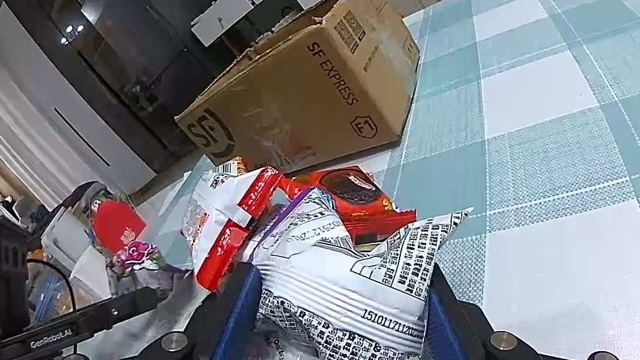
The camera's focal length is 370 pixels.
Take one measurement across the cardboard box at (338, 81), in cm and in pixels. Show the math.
Physical size ≈ 26.0 cm
Opposite edges: (208, 156), (413, 38)
Apparent size = √((413 - 208)² + (156 - 38)²) = 237 px
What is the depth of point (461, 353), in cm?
7.2
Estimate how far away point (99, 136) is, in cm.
316.4
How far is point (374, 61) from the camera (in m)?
0.289
